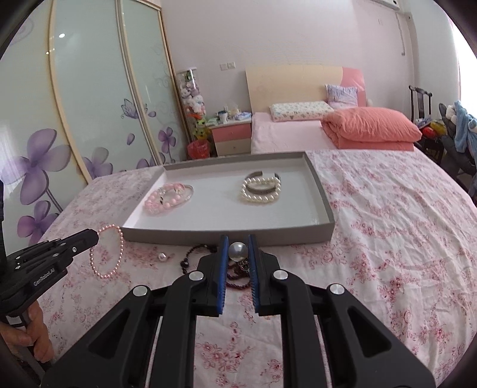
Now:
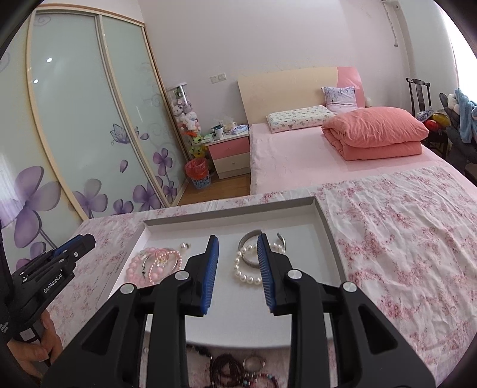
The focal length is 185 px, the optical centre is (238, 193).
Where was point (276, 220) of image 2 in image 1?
[273, 168]
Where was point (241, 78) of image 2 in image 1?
[249, 68]
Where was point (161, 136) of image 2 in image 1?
[167, 115]
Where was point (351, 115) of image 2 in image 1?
[349, 111]
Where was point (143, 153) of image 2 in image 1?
[150, 129]
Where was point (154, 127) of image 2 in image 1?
[162, 106]
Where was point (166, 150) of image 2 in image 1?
[170, 129]
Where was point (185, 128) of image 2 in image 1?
[191, 110]
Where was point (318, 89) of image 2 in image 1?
[322, 85]
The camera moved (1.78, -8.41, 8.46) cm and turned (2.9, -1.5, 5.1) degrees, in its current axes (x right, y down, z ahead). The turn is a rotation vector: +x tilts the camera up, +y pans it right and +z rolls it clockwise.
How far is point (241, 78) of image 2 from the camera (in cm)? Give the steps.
Same point in image 1: (249, 68)
Lens distortion: too large to triangulate
Estimated depth ≈ 173.9 cm
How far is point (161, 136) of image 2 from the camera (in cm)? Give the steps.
Same point in image 1: (167, 115)
Lens distortion: too large to triangulate
Estimated depth ≈ 179.0 cm
